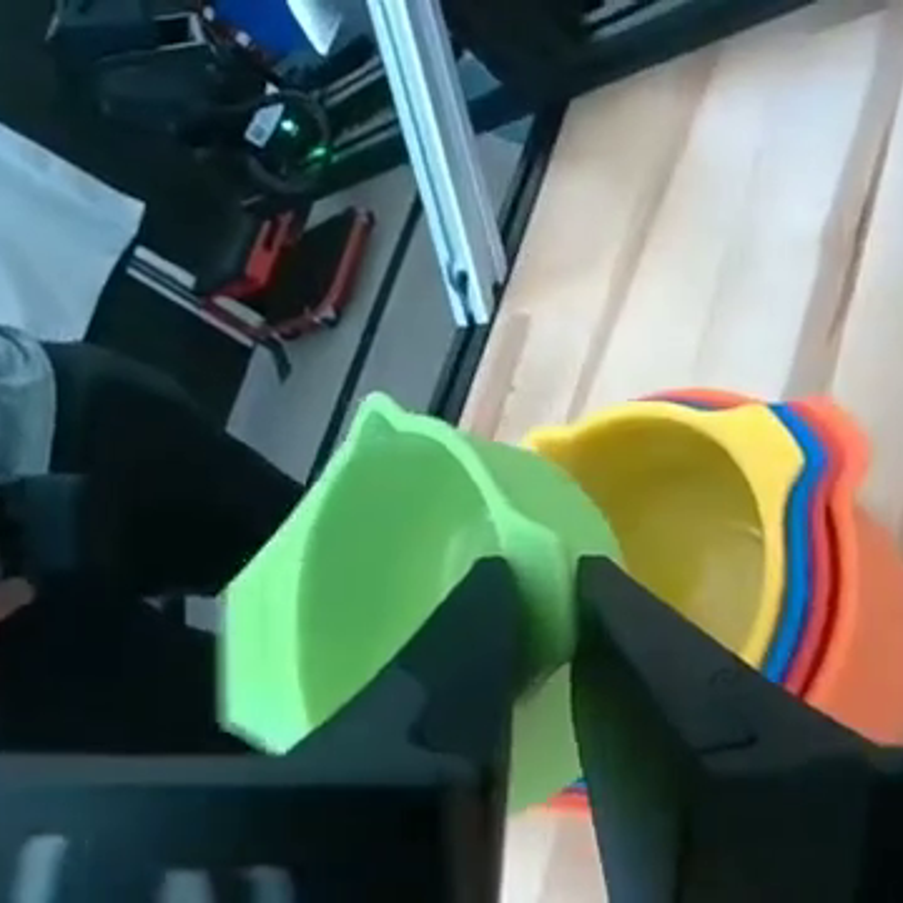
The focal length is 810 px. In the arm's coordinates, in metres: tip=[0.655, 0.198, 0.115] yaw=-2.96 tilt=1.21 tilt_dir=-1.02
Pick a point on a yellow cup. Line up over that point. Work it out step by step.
Yellow cup: pixel (688, 472)
Where the gripper would land: (845, 772)
Gap right in the picture ~ 0.005 m, after correcting for the viewing angle (in raw pixels, the point is left of the landing spot)
Gap up in the picture ~ 0.046 m
Picture right, in the arm's axes = (cos(yaw), sin(yaw)) = (cos(-2.96), sin(-2.96)) = (-0.984, -0.181)
Picture up, in the arm's axes = (-sin(yaw), cos(yaw)) = (0.181, -0.984)
Move = gap right * picture right + gap up * picture up = 0.005 * (-0.984, -0.181) + 0.046 * (0.181, -0.984) = (0.003, -0.046) m
Target = tip + move = (0.655, 0.198) + (0.003, -0.046) = (0.658, 0.152) m
Distance to move = sqrt(0.003**2 + (-0.046)**2) = 0.046 m
Lined up to begin with (within 0.02 m)? 0.046 >= 0.02, so no
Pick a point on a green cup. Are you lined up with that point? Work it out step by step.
Green cup: pixel (432, 500)
Where the gripper would land: (845, 772)
Gap right in the picture ~ -0.016 m
Gap up in the picture ~ 0.022 m
Picture right, in the arm's axes = (cos(yaw), sin(yaw)) = (cos(-2.96), sin(-2.96)) = (-0.984, -0.181)
Picture up, in the arm's axes = (-sin(yaw), cos(yaw)) = (0.181, -0.984)
Move = gap right * picture right + gap up * picture up = -0.016 * (-0.984, -0.181) + 0.022 * (0.181, -0.984) = (0.020, -0.019) m
Target = tip + move = (0.655, 0.198) + (0.020, -0.019) = (0.675, 0.179) m
Distance to move = sqrt(0.020**2 + (-0.019)**2) = 0.028 m
Lined up (within 0.02 m)? 0.028 >= 0.02, so no
